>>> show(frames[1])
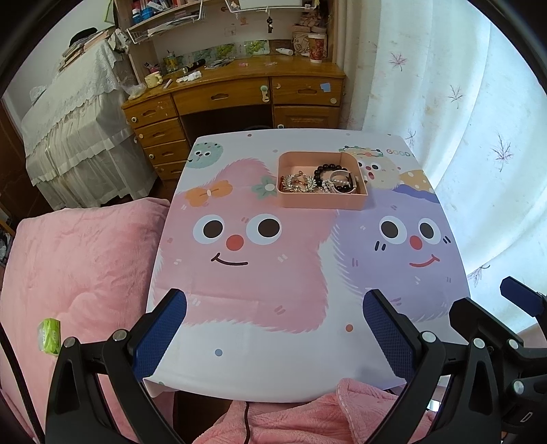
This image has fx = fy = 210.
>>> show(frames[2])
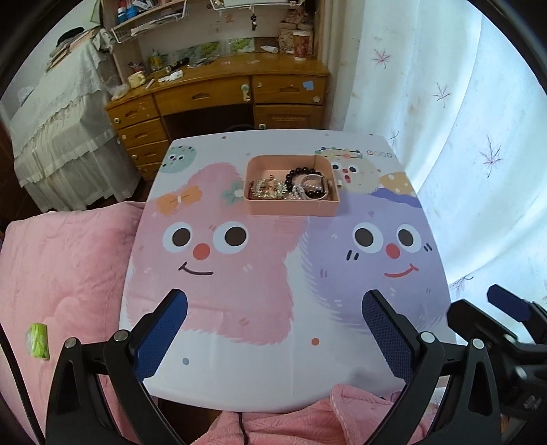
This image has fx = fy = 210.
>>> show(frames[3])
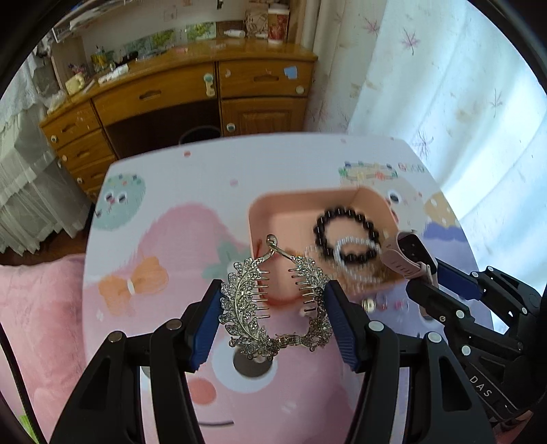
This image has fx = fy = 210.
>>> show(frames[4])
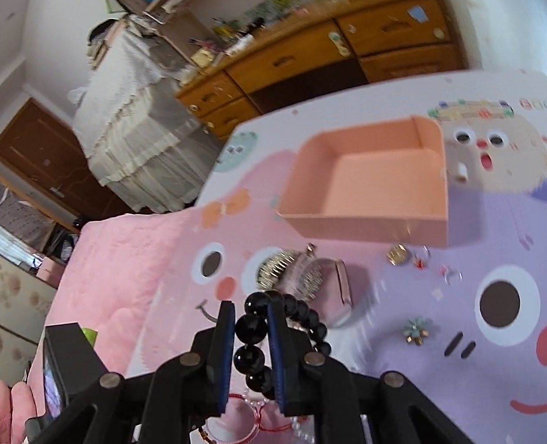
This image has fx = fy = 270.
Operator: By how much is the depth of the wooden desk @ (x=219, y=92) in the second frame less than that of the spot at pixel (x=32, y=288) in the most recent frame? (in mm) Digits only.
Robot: 960
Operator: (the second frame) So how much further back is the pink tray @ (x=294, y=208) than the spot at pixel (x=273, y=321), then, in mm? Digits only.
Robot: 74
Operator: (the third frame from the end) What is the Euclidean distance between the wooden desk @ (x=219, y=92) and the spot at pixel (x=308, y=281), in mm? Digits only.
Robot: 920
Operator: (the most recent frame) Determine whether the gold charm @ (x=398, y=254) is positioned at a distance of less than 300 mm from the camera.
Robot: Yes
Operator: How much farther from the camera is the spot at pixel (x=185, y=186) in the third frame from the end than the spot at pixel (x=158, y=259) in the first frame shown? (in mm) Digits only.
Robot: 76
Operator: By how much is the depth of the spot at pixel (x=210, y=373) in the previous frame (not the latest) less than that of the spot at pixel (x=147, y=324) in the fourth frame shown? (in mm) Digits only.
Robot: 208
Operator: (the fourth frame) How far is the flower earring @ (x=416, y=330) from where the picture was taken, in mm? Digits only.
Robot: 182
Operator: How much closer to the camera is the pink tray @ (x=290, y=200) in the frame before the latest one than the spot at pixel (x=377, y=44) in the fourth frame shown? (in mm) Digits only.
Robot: 389
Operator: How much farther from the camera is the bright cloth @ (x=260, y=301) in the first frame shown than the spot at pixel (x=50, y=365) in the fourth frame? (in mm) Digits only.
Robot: 235
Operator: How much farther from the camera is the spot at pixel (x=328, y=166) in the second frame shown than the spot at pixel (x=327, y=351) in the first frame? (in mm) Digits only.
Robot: 139
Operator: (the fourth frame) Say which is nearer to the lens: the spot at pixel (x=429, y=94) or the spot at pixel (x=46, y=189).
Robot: spot at pixel (x=429, y=94)
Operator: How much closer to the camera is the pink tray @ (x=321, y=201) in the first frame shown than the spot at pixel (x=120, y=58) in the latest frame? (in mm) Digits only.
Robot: 665
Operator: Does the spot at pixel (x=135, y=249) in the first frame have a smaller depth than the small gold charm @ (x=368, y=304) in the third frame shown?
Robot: No
